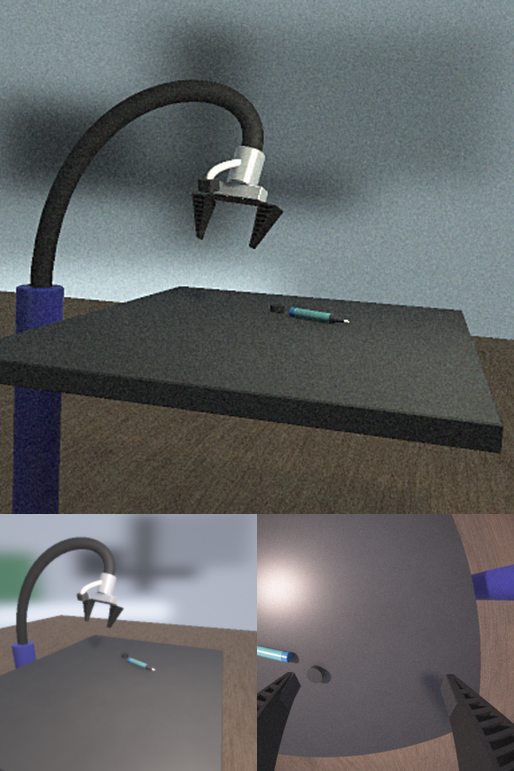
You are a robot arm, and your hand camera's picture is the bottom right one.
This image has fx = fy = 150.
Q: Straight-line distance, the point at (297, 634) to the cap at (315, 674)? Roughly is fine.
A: Approximately 3 in.
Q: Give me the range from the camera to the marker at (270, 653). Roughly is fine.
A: Approximately 8 in.
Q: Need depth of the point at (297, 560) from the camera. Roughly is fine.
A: Approximately 7 in.
